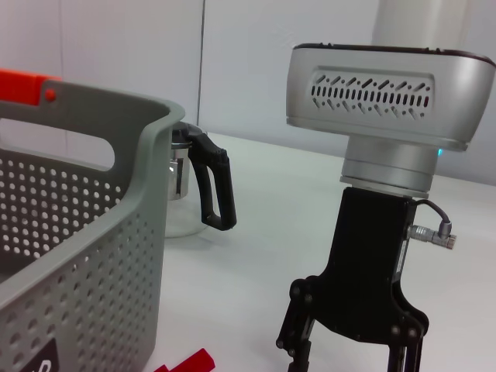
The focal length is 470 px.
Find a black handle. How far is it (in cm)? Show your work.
Pixel: (205, 154)
Endpoints: (204, 134), (223, 230)
Size in the image = sqrt((223 - 204)^2 + (230 - 134)^2) = 98 px
Real size ≈ 10.9 cm
Distance from the camera = focal length * real size / size in the image = 470 * 10.9 / 98 = 52.3 cm
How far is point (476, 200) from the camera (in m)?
0.745
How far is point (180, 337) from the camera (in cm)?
39.5
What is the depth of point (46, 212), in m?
0.398
